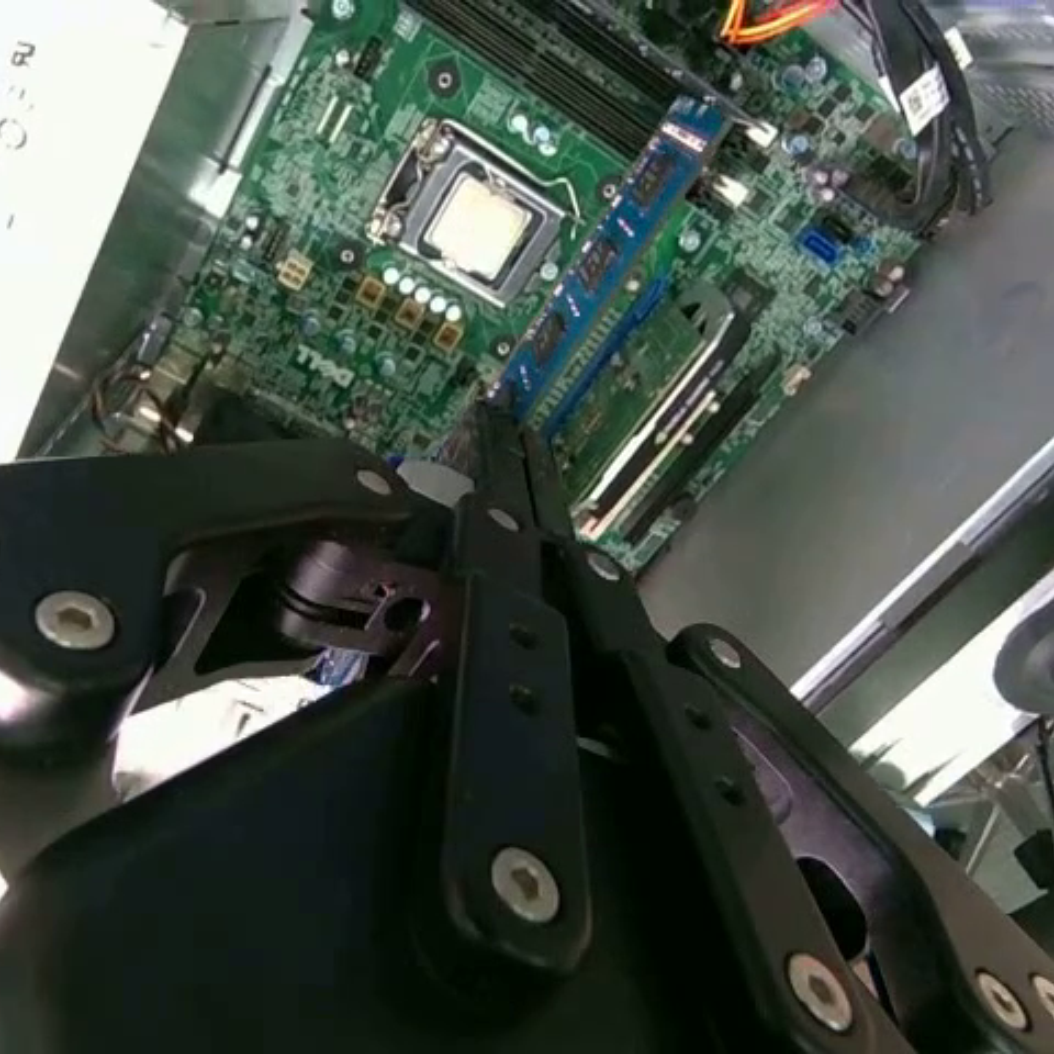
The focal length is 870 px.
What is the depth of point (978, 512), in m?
0.24
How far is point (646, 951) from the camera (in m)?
0.07
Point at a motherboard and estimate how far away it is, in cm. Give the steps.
Pixel: (490, 203)
Edge pixels: (265, 123), (831, 347)
Size in pixels = sqrt((831 - 265)**2 + (347 - 123)**2) = 609 px
Physical size ~ 24.7 cm
Depth = focal length * physical size / size in pixels = 870 * 24.7 / 609 = 35.3 cm
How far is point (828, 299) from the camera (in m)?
0.36
